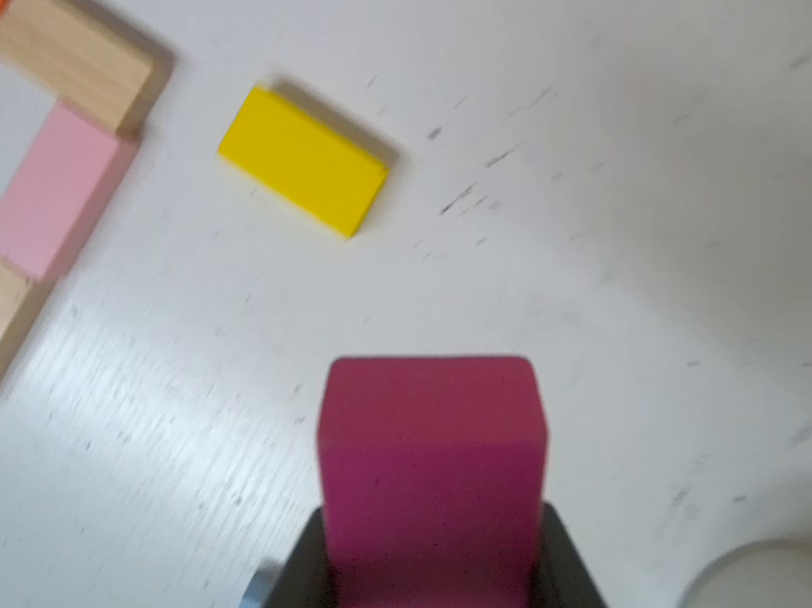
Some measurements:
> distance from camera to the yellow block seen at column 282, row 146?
21.8 cm
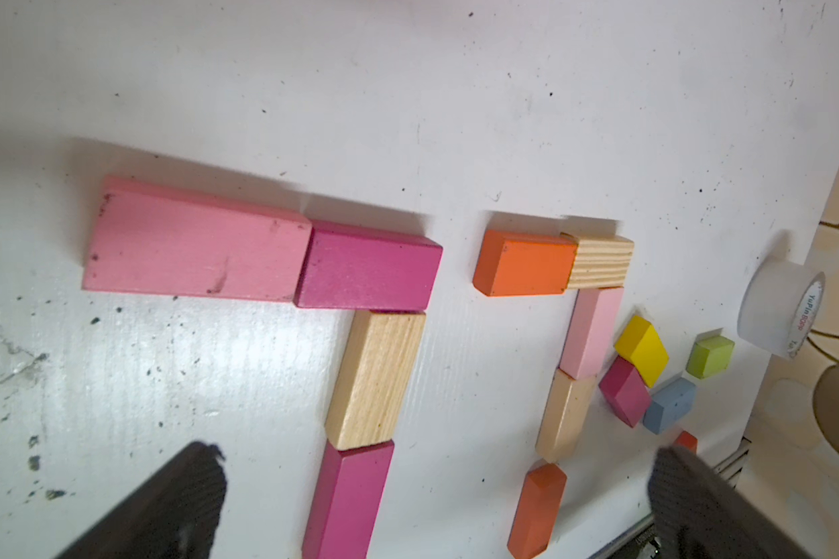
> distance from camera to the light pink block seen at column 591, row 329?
28.9 cm
